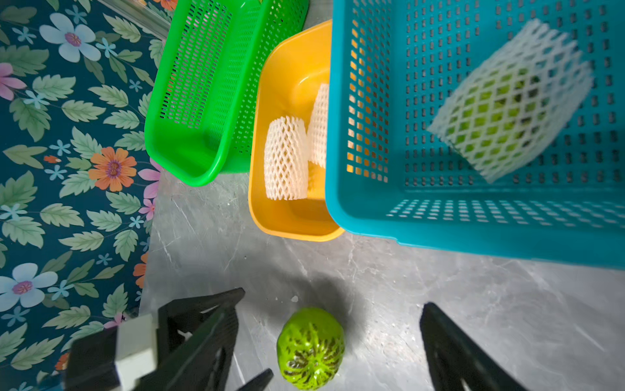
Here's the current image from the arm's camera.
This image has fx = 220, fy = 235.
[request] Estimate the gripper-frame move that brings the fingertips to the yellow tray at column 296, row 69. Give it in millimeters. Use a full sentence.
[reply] For the tool tip to get to the yellow tray at column 296, row 69, move it 42 mm left, 92 mm up and 311 mm forward.
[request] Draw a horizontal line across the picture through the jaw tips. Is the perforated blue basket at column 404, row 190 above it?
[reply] Yes.
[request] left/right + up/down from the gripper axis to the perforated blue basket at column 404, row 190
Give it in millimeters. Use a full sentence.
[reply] To line the gripper up with the perforated blue basket at column 404, row 190 in its own frame, it should move 94 mm right and 26 mm down.
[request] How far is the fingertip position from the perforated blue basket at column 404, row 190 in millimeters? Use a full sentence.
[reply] The straight-line distance between the gripper tips and the perforated blue basket at column 404, row 190 is 193 mm.
